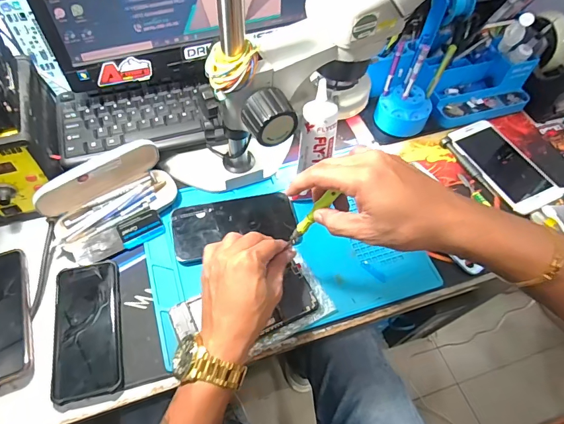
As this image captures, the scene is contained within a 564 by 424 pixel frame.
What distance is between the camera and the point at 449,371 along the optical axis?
3.692ft

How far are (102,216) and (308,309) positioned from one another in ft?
0.93

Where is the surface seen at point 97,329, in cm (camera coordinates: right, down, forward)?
(-20.7, 13.2, 41.4)

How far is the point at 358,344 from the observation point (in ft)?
1.96

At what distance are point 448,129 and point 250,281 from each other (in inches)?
16.56

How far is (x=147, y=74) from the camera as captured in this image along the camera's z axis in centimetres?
49.5

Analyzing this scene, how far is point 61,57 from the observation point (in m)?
0.44

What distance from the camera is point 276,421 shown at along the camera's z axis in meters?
1.04

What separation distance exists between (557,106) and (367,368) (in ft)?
1.59

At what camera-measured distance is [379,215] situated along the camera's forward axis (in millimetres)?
308

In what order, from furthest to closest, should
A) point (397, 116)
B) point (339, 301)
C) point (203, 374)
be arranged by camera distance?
point (397, 116) > point (339, 301) > point (203, 374)

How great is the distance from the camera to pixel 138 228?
0.48 meters

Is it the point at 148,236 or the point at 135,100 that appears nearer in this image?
the point at 148,236

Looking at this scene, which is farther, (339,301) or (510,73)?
(510,73)

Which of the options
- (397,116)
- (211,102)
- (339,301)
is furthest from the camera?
(397,116)

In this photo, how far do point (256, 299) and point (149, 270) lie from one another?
17.0 centimetres

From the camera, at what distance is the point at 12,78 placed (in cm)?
41.7

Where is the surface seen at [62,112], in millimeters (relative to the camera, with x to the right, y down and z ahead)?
(-307, -139, 510)

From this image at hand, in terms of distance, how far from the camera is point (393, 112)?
57.5cm

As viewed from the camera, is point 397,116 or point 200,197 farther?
point 397,116

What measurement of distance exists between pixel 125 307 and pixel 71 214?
0.463 ft

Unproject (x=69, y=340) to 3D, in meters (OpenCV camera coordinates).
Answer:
(-0.232, 0.139, 0.399)

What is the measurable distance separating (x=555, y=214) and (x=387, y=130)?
0.24 metres
